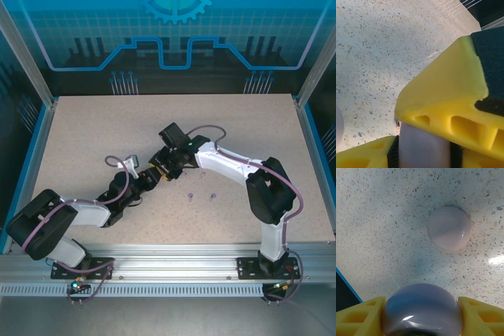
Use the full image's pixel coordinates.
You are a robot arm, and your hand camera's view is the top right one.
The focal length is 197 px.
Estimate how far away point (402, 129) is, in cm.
7.4
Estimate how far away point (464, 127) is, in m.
0.063
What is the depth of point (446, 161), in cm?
7.1
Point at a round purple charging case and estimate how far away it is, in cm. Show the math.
Position in the image: (423, 166)
Edge pixels: (399, 159), (450, 159)
Span in the image = 450 - 399 = 51 px
Actual span ~ 1.9 cm
Distance = focal length * actual span / span in the image = 197 * 1.9 / 51 = 7.3 cm
